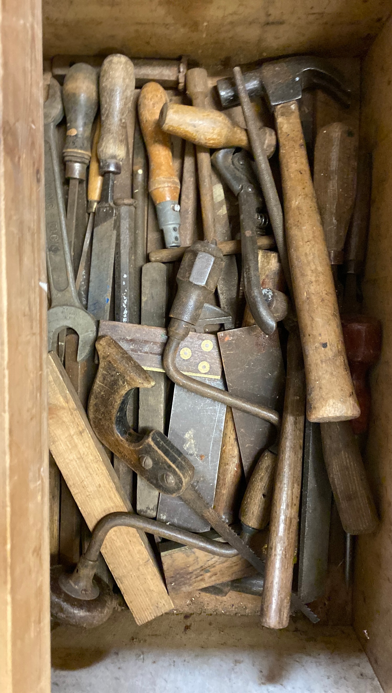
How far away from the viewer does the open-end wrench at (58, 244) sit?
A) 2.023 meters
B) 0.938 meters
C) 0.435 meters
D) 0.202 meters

C)

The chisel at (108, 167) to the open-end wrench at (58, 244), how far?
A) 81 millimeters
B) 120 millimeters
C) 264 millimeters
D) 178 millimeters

A)

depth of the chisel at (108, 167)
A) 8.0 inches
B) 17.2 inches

B)

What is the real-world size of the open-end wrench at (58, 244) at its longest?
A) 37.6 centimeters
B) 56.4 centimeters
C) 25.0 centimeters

C)

